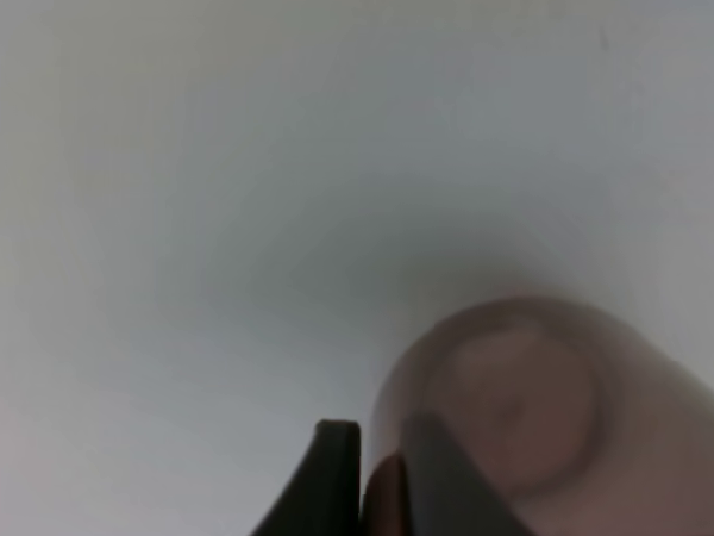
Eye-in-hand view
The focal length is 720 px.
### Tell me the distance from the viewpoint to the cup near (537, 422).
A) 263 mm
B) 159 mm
B)

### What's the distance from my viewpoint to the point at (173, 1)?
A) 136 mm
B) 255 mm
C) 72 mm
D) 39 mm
A)

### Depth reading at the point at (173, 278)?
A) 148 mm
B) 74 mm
A)

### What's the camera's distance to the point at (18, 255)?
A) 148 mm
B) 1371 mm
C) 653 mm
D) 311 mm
A)

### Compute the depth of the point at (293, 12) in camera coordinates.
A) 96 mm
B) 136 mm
B)

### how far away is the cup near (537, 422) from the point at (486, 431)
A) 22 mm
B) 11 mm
B)

